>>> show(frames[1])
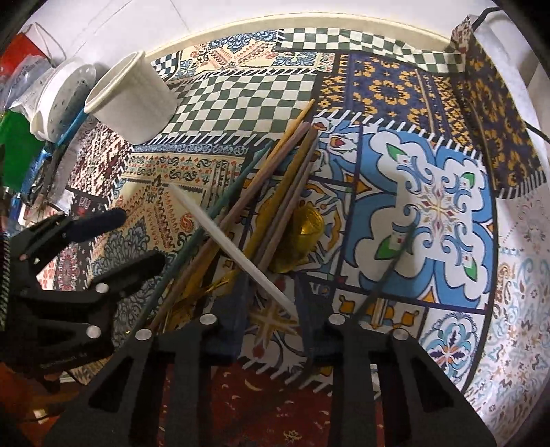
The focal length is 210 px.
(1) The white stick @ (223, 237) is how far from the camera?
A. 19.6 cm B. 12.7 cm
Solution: B
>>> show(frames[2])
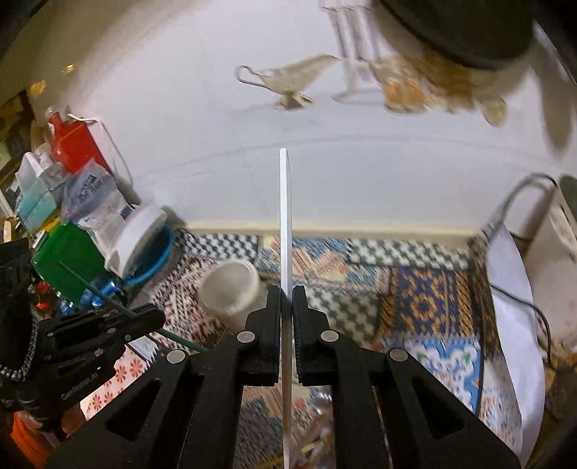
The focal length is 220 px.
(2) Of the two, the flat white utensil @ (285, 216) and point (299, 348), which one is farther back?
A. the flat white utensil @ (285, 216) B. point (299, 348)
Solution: A
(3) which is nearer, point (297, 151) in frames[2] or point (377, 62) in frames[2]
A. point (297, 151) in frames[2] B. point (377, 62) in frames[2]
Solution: B
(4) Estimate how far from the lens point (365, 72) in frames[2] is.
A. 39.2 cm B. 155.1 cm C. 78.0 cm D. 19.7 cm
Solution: D
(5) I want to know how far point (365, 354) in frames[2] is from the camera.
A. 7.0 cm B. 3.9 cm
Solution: A
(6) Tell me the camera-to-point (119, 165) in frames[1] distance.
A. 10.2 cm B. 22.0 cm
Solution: B
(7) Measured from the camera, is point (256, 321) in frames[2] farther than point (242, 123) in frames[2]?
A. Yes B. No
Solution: B
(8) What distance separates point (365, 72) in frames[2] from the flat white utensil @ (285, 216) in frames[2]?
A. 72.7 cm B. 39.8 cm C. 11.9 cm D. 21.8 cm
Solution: D
